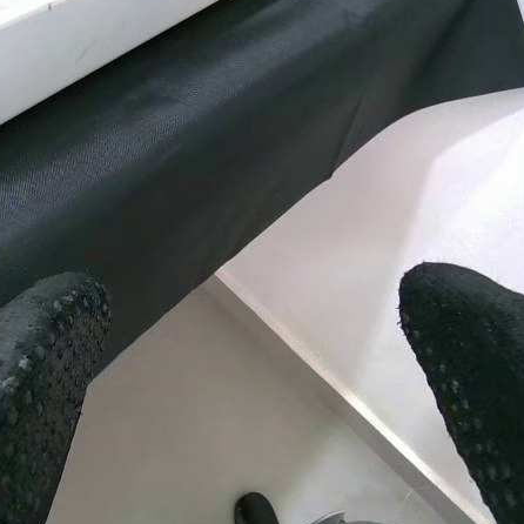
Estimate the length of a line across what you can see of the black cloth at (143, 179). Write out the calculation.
Actual span: about 11.0 cm
Endpoints: (86, 78), (201, 280)
Apparent span = sqrt((201 - 86)^2 + (280 - 78)^2) = 232 px
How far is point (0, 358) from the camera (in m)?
0.064
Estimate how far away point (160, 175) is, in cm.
18.2
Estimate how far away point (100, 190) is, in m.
0.169
